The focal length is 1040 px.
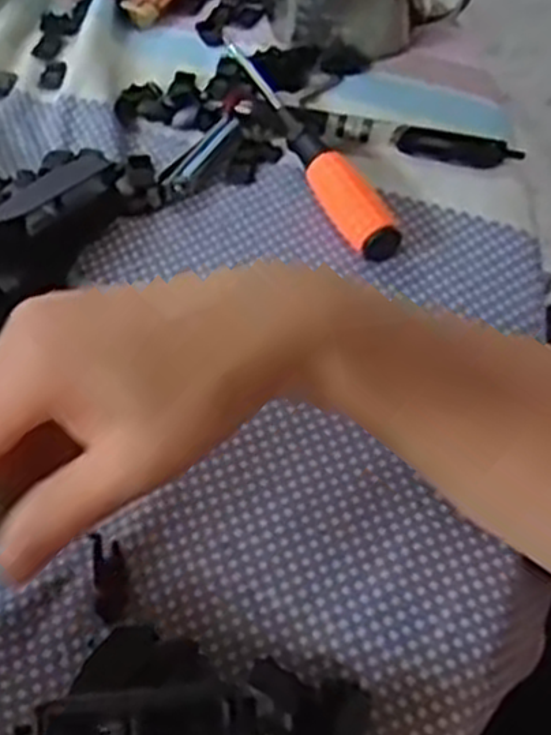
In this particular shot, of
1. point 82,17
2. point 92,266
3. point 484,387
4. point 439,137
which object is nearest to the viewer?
point 484,387

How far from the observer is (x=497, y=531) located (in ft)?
1.232

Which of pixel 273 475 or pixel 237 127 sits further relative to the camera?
pixel 237 127

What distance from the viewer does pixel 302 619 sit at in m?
0.363

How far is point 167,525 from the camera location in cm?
38.1

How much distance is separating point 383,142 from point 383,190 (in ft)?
0.105

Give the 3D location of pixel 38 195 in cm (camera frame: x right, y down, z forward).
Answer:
(-10.6, -7.7, 45.4)

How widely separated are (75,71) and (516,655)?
36.3 cm

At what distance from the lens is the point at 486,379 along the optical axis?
338 millimetres

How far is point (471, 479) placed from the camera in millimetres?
356

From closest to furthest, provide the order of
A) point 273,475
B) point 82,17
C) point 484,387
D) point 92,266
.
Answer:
point 484,387
point 273,475
point 92,266
point 82,17

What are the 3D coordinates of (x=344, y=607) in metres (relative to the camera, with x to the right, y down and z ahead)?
(0.023, 0.084, 0.366)

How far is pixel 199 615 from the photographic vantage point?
0.362 m

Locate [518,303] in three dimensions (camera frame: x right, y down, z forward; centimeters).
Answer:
(10.3, -2.7, 46.1)

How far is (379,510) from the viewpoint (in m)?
0.391

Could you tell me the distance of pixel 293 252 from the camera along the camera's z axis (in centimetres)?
48.0

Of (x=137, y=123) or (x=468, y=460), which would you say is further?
(x=137, y=123)

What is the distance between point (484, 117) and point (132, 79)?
0.181 m

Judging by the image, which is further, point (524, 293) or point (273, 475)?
point (524, 293)

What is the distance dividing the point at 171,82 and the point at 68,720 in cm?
35.7

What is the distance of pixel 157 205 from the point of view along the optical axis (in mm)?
485

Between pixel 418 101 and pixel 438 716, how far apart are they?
0.317m

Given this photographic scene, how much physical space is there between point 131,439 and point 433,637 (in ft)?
0.439
